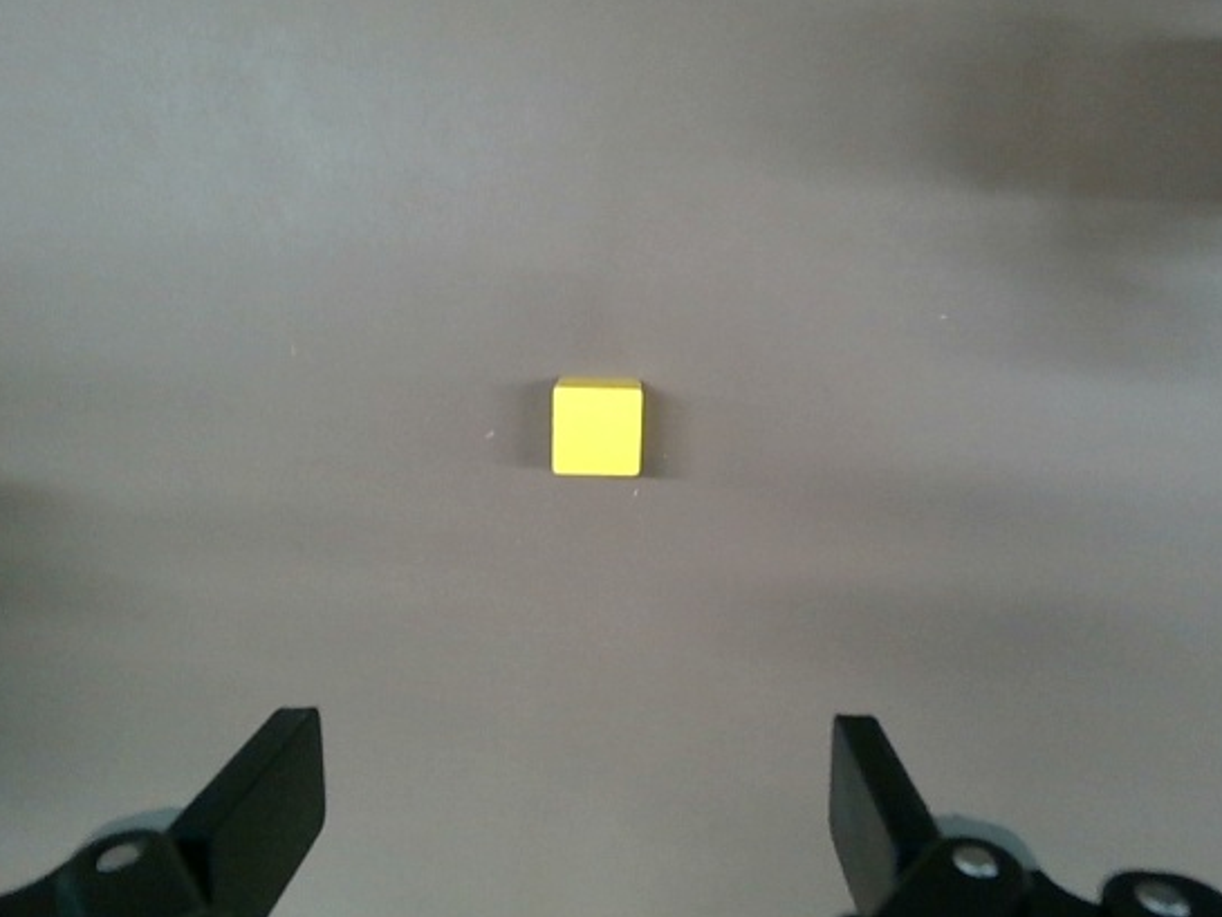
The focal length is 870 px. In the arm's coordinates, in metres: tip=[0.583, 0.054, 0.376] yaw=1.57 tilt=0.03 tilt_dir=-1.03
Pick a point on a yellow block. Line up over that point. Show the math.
Yellow block: pixel (595, 411)
Where the gripper would land: (631, 451)
Offset right in the picture ≈ -0.020 m
Offset up in the picture ≈ 0.023 m
Picture right, in the arm's axes = (cos(yaw), sin(yaw)) = (cos(1.57), sin(1.57)) = (0.001, 1.000)
Picture up, in the arm's axes = (-sin(yaw), cos(yaw)) = (-1.000, 0.001)
Move = offset right × picture right + offset up × picture up = -0.020 × (0.001, 1.000) + 0.023 × (-1.000, 0.001) = (-0.023, -0.020) m
Goal = tip + move = (0.583, 0.054) + (-0.023, -0.020) = (0.560, 0.034) m
Distance to move = √((-0.023)² + (-0.020)²) = 0.030 m
Lined up to begin with (within 0.02 m)? 0.030 ≥ 0.02, so no
